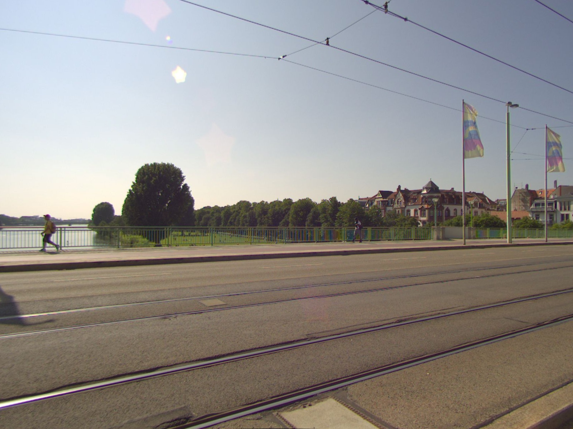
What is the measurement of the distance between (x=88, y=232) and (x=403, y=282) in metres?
15.3

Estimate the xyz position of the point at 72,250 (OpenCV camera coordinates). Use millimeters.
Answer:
(-9054, 1479, 14647)

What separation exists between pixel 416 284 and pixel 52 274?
9.64 meters

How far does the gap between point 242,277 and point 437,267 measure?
5.88 m

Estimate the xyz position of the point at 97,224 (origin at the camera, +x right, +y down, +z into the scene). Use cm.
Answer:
(-931, 49, 1717)

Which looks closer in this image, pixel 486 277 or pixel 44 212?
pixel 486 277

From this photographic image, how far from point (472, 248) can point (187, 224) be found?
1668cm

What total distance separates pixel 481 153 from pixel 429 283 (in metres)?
20.4

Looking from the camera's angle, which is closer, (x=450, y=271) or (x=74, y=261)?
(x=450, y=271)

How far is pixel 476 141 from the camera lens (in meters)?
25.0

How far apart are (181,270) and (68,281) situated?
3.00m

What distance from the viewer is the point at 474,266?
11.3 meters

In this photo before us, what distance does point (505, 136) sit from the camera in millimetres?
28601

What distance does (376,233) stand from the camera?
27.4 m

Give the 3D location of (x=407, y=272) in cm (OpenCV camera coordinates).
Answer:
(330, 155, 973)

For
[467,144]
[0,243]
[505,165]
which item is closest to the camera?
[0,243]

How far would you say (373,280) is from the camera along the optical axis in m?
8.42

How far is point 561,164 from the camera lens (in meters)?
30.9

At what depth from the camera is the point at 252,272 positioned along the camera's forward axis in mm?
10131

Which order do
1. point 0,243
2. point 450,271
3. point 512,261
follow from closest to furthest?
point 450,271 → point 512,261 → point 0,243

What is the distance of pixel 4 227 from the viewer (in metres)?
15.2

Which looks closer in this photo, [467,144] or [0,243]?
[0,243]

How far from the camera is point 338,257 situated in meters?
15.0
